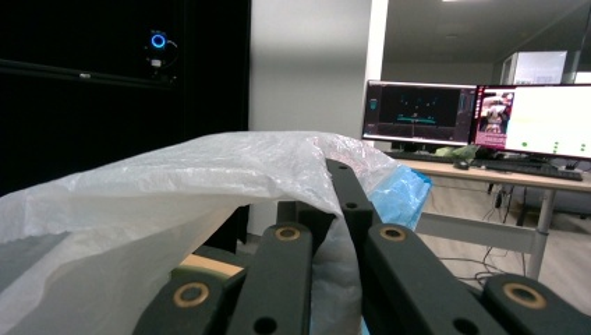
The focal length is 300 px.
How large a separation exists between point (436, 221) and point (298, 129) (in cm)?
100.7

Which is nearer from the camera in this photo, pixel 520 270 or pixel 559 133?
pixel 559 133

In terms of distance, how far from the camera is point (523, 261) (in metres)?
2.067

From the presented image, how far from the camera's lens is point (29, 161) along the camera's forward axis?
108.2cm

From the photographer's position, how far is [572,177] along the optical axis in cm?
133.1

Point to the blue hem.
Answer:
(400, 194)

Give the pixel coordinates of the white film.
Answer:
(209,168)

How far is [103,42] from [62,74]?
294mm

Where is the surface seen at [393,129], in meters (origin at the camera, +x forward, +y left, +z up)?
(1.814, -0.598, 0.233)

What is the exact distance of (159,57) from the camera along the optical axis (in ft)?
4.616

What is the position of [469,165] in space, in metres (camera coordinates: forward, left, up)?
(1.458, -0.847, 0.012)

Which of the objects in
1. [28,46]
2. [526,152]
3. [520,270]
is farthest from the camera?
[520,270]

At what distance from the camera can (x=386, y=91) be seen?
1.792 metres

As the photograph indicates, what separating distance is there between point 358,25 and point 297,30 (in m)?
0.362

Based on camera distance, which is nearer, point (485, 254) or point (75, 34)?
point (75, 34)

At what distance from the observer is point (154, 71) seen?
4.638 feet

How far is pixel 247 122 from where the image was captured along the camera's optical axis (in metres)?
1.937

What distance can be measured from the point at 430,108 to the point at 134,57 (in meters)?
1.564

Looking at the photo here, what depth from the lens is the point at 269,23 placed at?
1857 millimetres
